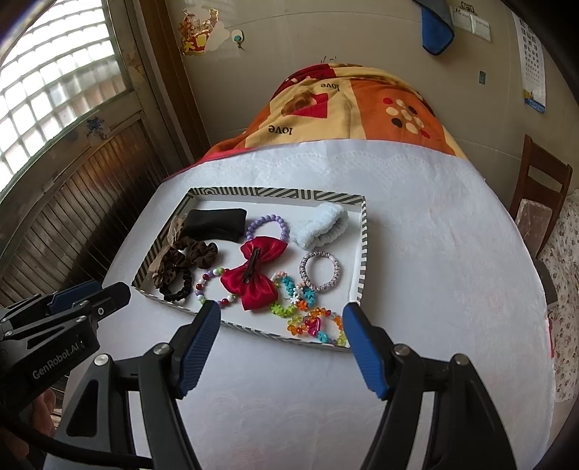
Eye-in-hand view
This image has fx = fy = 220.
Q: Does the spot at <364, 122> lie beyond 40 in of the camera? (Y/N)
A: N
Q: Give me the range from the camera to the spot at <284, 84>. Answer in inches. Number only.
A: 21.1
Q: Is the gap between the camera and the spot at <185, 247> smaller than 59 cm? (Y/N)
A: Y
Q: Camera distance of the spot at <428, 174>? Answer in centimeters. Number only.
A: 34.8
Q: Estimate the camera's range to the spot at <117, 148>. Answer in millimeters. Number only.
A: 444
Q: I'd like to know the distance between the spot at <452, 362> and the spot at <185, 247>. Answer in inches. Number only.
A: 14.7
